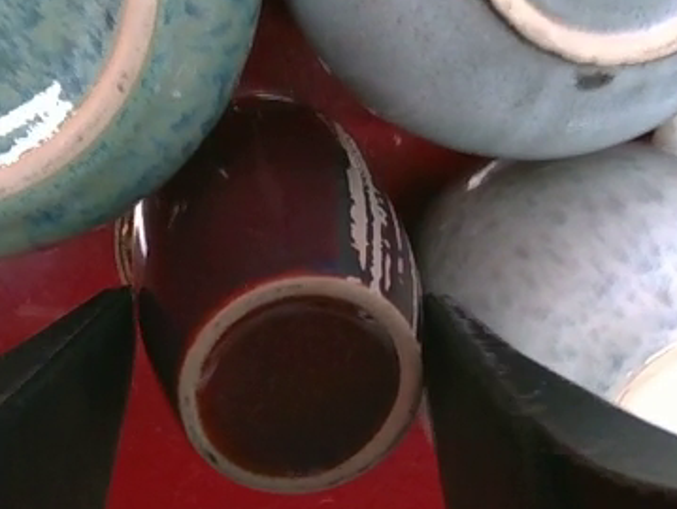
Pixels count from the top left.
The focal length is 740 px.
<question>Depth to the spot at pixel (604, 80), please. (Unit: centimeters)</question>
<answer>approx. 11.5 centimeters</answer>
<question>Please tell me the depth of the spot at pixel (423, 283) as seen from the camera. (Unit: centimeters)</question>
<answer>approx. 16.6 centimeters</answer>
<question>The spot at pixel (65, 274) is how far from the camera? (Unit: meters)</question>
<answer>approx. 0.198 meters</answer>
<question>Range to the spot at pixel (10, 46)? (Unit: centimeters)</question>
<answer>approx. 9.6 centimeters</answer>
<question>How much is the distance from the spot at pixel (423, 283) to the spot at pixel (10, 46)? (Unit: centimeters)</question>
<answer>approx. 10.1 centimeters</answer>
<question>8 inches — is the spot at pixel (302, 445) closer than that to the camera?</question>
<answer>yep</answer>
